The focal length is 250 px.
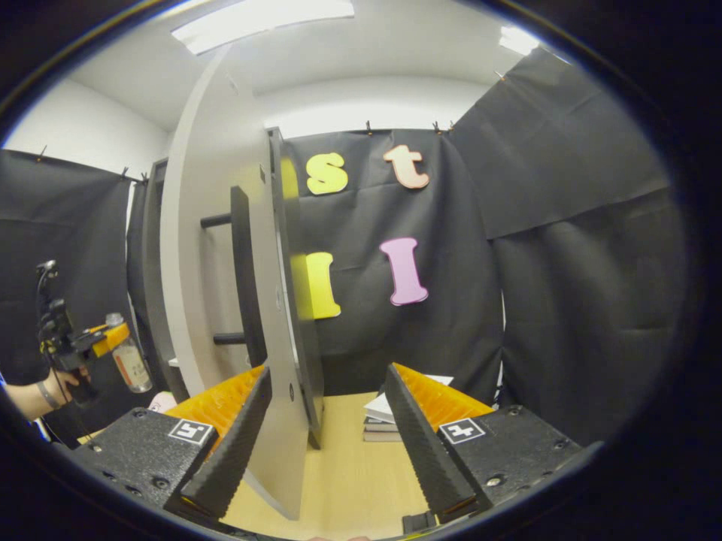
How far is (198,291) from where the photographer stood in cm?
12.8

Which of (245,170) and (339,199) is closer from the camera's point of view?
(245,170)

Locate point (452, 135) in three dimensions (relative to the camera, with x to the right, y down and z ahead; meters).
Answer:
(0.484, -0.755, 0.958)

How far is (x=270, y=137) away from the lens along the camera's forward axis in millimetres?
481

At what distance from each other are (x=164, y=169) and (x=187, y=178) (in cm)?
56.8

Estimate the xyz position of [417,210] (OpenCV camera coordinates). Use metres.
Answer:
(0.236, -0.277, 0.933)

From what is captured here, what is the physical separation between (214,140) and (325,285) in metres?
0.754

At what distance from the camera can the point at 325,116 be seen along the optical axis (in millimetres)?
1103

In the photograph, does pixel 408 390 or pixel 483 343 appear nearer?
pixel 408 390

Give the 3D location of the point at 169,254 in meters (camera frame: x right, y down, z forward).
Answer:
(-0.112, -0.012, 0.108)

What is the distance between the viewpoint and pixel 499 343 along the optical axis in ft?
2.833

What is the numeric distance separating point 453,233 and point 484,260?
180 mm

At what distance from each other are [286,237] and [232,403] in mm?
409

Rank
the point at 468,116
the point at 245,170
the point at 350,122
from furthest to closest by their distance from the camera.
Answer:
the point at 350,122 → the point at 468,116 → the point at 245,170

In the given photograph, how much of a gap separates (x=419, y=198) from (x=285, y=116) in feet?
3.327

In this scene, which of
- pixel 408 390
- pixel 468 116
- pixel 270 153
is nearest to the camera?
pixel 408 390

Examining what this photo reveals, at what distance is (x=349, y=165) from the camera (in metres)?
0.976

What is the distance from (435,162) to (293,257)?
860mm

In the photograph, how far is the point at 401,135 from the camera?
1.011m

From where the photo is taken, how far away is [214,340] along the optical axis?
0.134 m

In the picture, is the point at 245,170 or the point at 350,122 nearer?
the point at 245,170

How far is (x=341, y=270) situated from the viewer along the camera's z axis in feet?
2.974

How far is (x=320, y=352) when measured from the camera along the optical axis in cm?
86.9
